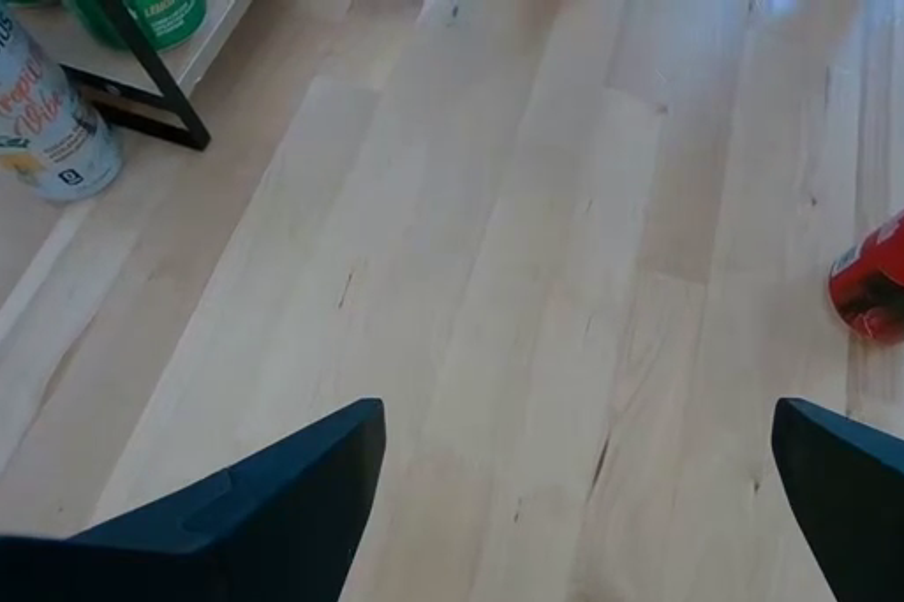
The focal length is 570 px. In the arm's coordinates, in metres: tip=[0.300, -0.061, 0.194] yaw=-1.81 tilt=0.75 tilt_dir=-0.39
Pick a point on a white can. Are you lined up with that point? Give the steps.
White can: at (23, 115)
Where the gripper would land if lowered vertically: (487, 506)
Offset right in the picture ~ -0.230 m
Offset up in the picture ~ 0.169 m
Picture right, in the arm's axes = (cos(yaw), sin(yaw)) = (cos(-1.81), sin(-1.81)) = (-0.237, -0.972)
Picture up, in the arm's axes = (-sin(yaw), cos(yaw)) = (0.972, -0.237)
Move = offset right * picture right + offset up * picture up = -0.230 * (-0.237, -0.972) + 0.169 * (0.972, -0.237) = (0.219, 0.184) m
Goal = tip + move = (0.300, -0.061) + (0.219, 0.184) = (0.519, 0.123) m
Distance to move = sqrt(0.219**2 + 0.184**2) = 0.286 m
Lined up (within 0.02 m)? 0.286 >= 0.02, so no
